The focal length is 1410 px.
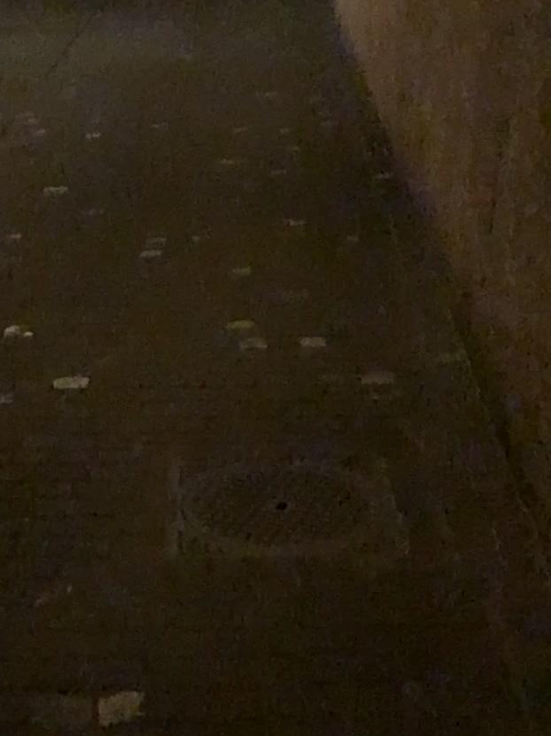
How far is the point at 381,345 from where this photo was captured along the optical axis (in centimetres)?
426

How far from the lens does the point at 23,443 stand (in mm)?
3617

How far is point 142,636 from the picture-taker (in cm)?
271

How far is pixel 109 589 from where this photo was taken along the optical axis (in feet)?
9.47

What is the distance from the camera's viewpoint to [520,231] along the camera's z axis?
3336 millimetres

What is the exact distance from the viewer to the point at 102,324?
176 inches

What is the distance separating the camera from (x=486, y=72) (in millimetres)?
3944

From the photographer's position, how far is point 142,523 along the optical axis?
3.19 metres

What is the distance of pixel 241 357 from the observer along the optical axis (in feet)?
13.7
